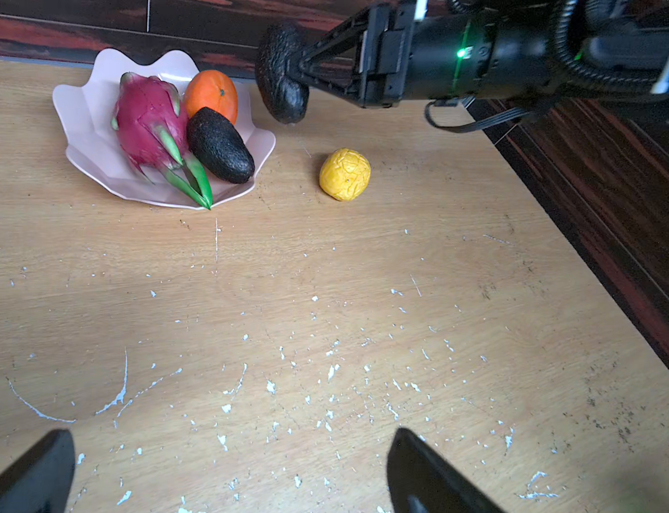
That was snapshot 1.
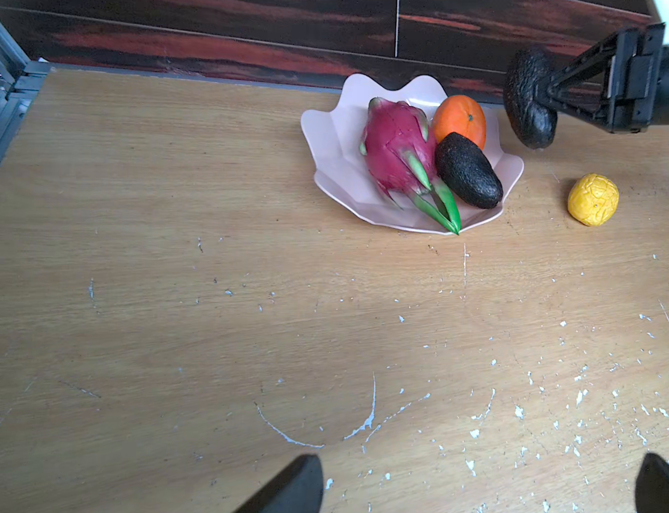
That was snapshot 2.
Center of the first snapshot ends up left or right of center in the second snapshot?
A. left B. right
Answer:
B. right
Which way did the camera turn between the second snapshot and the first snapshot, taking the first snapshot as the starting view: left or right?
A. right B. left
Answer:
B. left
